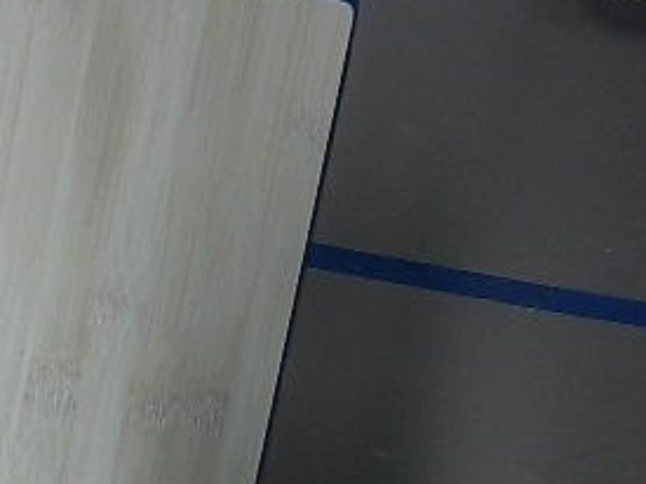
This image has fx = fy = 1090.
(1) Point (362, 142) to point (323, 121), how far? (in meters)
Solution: Roughly 0.020 meters.
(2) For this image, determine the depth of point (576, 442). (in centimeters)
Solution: Approximately 44.3 centimeters.
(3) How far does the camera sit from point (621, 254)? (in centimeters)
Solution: Its depth is about 43.7 centimeters.
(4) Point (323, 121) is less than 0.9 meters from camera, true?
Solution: Yes.
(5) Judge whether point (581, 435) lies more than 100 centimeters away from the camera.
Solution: No.
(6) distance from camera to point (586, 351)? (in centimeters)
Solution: It's 44.0 centimeters away.
